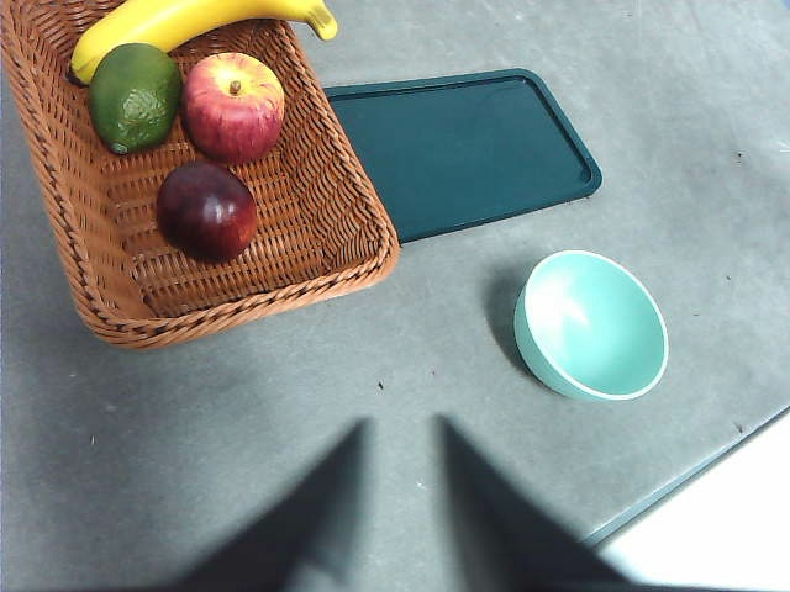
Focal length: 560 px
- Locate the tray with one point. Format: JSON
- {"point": [463, 148]}
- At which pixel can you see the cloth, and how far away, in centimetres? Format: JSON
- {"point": null, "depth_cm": null}
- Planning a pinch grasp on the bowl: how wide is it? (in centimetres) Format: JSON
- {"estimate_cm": 11.9}
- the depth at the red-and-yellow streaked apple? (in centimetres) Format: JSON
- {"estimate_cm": 37.6}
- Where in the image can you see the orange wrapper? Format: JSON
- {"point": null}
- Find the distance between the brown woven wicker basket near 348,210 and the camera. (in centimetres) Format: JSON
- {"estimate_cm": 40.2}
